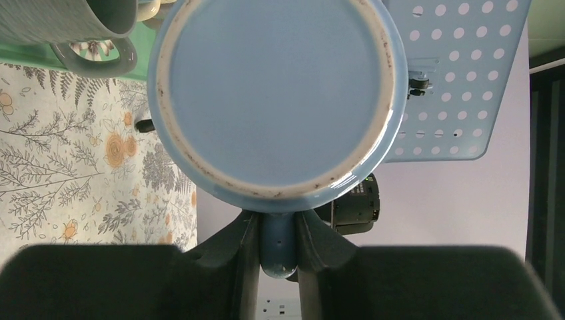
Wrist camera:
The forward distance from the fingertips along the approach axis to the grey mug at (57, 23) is eleven centimetres.
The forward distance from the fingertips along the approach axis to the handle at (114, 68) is fifteen centimetres.
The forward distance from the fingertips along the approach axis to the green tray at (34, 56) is fourteen centimetres.
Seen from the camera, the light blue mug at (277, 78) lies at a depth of eleven centimetres.
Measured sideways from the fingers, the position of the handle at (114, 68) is fifteen centimetres left.
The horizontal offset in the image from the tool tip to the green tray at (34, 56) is twenty-one centimetres left.
